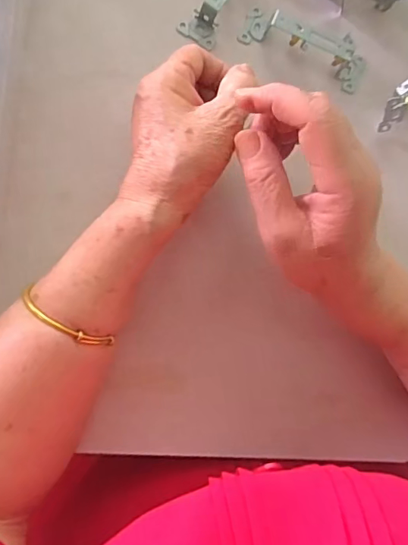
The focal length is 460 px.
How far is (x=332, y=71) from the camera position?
14.99 inches

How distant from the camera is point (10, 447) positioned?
26.6 centimetres

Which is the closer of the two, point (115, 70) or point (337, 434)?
point (115, 70)

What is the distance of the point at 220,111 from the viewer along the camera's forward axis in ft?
0.905

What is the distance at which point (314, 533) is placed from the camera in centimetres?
24.7

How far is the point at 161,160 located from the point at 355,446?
0.859 ft

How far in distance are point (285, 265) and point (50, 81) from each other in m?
0.218

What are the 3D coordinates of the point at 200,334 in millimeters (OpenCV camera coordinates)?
(-4, 44, 351)

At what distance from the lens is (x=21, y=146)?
1.039 ft

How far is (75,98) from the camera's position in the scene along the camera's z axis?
33.3 cm

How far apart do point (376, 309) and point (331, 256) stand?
2.07 inches

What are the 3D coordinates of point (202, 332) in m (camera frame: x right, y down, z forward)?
(-0.002, 0.043, 0.351)

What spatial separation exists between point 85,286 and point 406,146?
0.958 feet

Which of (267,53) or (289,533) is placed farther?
(267,53)

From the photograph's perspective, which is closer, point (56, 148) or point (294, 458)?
point (56, 148)

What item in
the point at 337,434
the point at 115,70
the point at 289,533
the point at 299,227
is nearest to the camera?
the point at 289,533

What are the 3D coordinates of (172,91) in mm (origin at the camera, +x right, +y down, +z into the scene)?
(-20, -112, 276)

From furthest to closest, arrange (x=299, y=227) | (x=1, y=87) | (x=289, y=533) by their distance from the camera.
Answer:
(x=1, y=87)
(x=299, y=227)
(x=289, y=533)

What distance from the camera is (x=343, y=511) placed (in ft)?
0.825

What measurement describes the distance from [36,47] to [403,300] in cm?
31.0

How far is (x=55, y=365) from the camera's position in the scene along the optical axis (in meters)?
0.271

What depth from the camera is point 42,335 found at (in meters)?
0.266

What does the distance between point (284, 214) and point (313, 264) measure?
3.5cm
